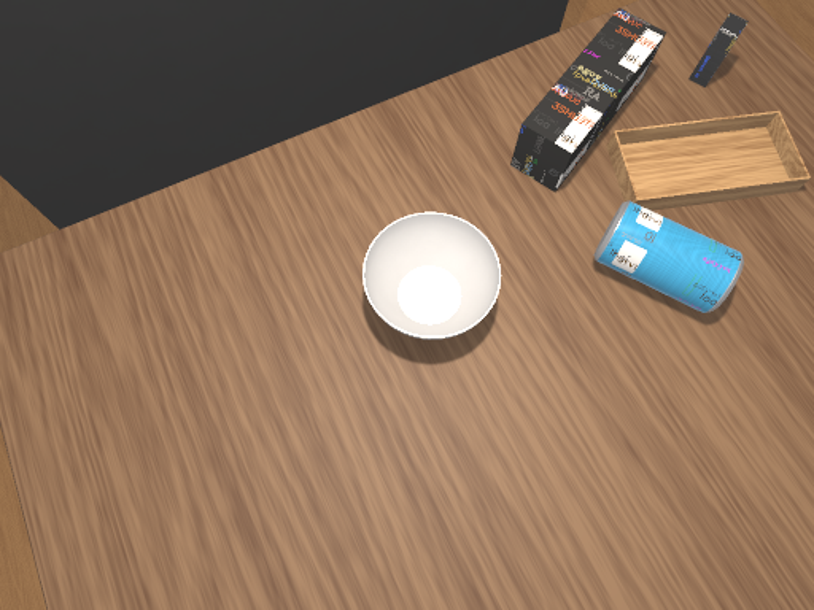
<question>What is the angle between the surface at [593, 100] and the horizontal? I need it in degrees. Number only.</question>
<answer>0</answer>
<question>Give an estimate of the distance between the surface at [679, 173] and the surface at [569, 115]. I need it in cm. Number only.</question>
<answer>16</answer>
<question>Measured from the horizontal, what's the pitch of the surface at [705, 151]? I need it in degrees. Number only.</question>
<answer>0</answer>
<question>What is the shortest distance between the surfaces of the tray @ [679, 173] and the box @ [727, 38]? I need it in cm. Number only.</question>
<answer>6</answer>
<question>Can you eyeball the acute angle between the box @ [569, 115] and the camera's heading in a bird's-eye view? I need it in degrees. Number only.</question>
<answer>36</answer>
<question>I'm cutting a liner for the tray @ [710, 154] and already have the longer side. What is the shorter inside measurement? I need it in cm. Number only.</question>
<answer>8</answer>
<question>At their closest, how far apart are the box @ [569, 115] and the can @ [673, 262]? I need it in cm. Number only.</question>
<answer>7</answer>
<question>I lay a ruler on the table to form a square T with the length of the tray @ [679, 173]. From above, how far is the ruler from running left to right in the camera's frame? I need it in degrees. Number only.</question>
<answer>81</answer>
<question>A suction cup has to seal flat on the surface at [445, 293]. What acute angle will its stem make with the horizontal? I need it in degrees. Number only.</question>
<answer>90</answer>
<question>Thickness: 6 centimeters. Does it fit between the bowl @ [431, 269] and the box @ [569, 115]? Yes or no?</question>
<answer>Yes</answer>
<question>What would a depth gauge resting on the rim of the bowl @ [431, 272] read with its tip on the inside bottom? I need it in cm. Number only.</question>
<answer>5</answer>
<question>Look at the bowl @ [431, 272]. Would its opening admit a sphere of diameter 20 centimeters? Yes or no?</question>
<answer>No</answer>
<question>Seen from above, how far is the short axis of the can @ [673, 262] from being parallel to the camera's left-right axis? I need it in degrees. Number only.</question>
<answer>61</answer>
